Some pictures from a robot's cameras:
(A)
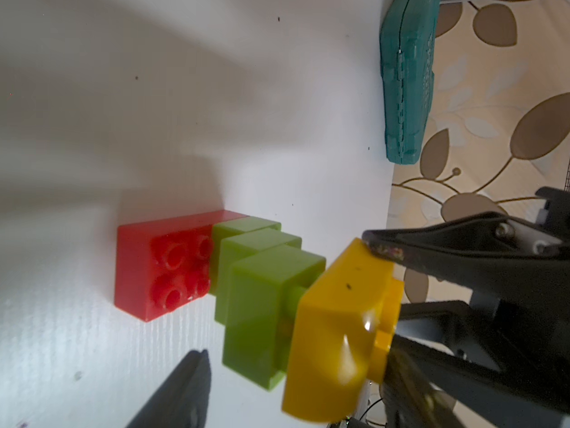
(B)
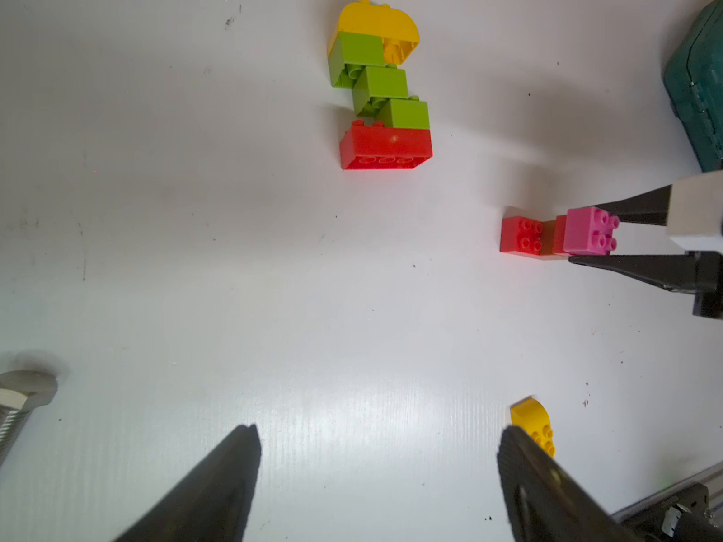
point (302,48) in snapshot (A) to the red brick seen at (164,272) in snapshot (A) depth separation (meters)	0.099
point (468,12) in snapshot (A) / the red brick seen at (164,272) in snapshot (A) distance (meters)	0.784
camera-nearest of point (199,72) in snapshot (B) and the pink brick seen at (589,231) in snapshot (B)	point (199,72) in snapshot (B)
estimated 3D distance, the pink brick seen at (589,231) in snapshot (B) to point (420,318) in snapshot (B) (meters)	0.154
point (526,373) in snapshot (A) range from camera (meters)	0.125
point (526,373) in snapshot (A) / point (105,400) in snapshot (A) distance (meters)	0.173
